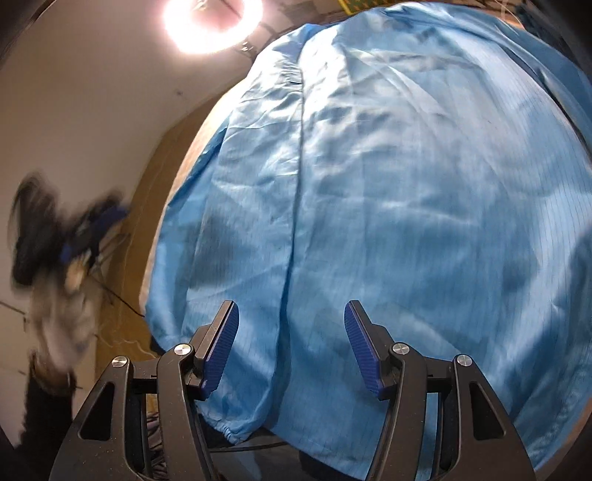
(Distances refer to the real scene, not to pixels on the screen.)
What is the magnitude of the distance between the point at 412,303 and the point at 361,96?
0.693ft

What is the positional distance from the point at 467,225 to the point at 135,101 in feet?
8.134

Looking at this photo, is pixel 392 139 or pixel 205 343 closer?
pixel 205 343

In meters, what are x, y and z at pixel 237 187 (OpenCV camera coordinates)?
(-0.062, -0.067, 0.249)

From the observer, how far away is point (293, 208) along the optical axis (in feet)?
0.670

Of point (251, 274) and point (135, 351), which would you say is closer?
point (251, 274)

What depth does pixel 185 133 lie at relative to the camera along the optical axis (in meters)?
1.512

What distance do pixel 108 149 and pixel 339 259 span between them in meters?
2.325

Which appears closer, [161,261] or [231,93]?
[161,261]

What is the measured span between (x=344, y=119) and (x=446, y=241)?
156 mm

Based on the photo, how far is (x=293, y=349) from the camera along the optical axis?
156mm

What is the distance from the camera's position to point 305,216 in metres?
0.195

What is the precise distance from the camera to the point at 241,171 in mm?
258

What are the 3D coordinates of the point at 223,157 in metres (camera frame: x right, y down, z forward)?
(-0.095, -0.124, 0.291)

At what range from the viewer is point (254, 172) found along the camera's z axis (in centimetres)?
24.2

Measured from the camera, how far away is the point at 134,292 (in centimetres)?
115.8

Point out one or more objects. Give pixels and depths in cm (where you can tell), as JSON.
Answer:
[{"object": "table", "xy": [198, 145], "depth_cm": 47.1}, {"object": "elastic cuff", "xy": [231, 433]}]

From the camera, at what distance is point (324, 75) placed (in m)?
0.243
